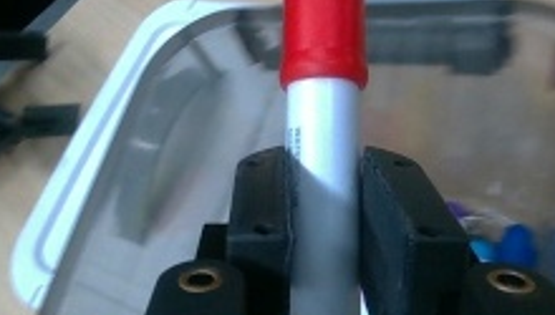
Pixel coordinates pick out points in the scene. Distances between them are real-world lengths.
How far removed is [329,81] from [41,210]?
0.324m

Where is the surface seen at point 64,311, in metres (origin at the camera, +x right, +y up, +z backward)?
(-0.074, -0.053, -0.186)

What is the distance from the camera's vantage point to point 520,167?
276 mm

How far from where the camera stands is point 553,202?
263 millimetres

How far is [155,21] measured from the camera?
0.425m

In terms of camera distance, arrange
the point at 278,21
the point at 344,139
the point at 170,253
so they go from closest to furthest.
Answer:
1. the point at 344,139
2. the point at 278,21
3. the point at 170,253

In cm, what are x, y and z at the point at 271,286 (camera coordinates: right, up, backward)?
(-0.1, -1.8, -7.8)

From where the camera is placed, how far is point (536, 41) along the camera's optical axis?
17.0 cm

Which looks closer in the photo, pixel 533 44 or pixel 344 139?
pixel 344 139

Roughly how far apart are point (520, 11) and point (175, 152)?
0.762 ft

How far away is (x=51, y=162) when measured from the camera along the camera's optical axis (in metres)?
0.401

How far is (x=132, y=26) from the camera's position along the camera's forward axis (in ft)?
1.442

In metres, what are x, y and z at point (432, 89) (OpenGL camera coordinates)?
(0.079, 0.034, -0.280)

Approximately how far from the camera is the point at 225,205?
0.322 meters

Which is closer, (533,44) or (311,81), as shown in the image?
(311,81)

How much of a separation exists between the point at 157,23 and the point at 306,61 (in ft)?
1.131

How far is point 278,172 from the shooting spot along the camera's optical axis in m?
0.096

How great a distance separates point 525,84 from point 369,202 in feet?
0.392

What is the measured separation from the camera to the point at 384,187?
0.289 feet

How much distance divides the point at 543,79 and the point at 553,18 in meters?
0.021

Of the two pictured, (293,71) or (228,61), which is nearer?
(293,71)

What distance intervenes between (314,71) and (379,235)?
0.033m

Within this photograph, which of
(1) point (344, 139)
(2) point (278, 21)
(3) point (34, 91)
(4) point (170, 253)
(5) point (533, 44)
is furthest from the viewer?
(3) point (34, 91)
